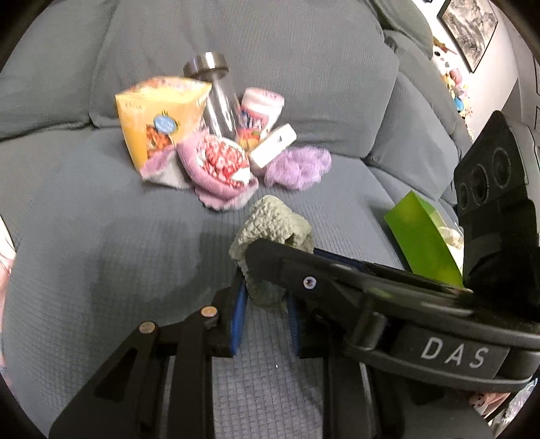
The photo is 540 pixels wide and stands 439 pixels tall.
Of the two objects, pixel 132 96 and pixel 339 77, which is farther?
pixel 339 77

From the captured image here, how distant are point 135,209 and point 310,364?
0.755 ft

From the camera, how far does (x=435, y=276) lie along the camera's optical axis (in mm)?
222

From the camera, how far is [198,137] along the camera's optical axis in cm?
20.3

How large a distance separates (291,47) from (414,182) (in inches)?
25.19

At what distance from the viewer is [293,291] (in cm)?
7.9

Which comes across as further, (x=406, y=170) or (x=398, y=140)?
(x=406, y=170)

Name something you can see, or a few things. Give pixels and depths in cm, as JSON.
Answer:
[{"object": "yellow snack box", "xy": [155, 114], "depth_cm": 16.5}, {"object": "pink-lidded tub", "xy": [260, 107], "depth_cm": 27.0}, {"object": "green cloth", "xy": [271, 233], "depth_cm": 10.5}, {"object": "green box", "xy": [422, 236], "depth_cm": 25.1}, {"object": "purple fluffy cloth", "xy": [296, 167], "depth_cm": 27.3}]

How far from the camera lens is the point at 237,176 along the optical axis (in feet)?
0.739

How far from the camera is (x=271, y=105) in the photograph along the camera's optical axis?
27.1 cm

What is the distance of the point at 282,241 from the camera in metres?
0.105

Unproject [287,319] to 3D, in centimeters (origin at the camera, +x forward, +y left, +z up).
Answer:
(17.1, -1.5, -8.9)

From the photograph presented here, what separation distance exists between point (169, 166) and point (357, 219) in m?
0.278

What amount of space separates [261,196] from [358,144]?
35.2 centimetres

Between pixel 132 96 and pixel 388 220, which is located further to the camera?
pixel 388 220

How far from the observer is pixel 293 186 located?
0.273m

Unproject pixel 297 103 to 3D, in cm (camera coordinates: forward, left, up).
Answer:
(33.5, -5.0, 21.4)

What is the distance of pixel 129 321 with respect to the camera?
0.391 ft
